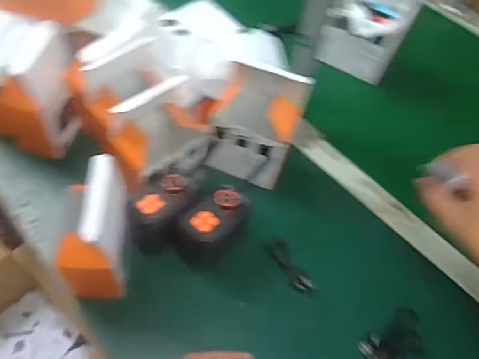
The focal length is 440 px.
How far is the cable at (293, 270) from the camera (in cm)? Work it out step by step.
Edge pixels: (270, 239), (311, 295)
Actual size ≈ 9.0 cm
Apparent size = sqrt((311 - 270)^2 + (295 - 239)^2) = 69 px
Depth = focal length * actual size / apparent size = 440 * 9.0 / 69 = 57.4 cm
